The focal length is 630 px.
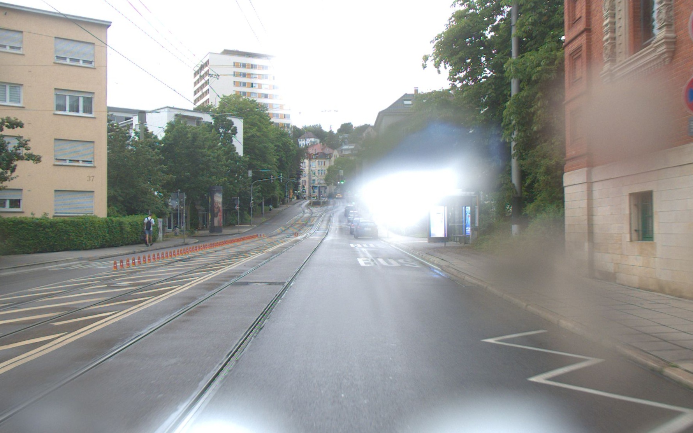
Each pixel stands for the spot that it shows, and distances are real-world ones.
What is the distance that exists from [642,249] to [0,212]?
32416 mm

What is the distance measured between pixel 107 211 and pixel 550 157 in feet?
85.3

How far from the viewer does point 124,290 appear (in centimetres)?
1432

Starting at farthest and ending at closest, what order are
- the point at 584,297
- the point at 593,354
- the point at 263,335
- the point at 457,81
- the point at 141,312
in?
1. the point at 457,81
2. the point at 584,297
3. the point at 141,312
4. the point at 263,335
5. the point at 593,354

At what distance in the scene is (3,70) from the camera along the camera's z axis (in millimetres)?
33953

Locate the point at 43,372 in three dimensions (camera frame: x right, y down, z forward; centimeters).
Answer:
(-307, 151, 635)

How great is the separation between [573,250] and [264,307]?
9148mm

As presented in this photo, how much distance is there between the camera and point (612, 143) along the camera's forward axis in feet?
47.3

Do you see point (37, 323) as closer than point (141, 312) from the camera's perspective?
Yes

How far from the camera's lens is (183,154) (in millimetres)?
59602

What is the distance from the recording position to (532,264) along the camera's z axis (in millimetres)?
19244

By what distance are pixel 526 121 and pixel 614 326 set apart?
15774 millimetres

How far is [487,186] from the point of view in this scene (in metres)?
27.4

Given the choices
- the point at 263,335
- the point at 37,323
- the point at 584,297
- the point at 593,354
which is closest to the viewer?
the point at 593,354

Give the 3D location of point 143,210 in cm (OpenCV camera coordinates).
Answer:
(-1491, -40, 4605)

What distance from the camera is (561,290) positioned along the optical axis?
43.0ft

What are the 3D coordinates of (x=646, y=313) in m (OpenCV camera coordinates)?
(4.64, 1.43, 9.74)

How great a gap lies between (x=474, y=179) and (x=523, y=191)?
508 centimetres

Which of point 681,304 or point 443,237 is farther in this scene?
point 443,237

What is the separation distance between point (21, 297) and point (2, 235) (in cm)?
1852

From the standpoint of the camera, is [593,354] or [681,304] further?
[681,304]

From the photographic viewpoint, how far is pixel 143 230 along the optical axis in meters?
40.0

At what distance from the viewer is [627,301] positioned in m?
11.2
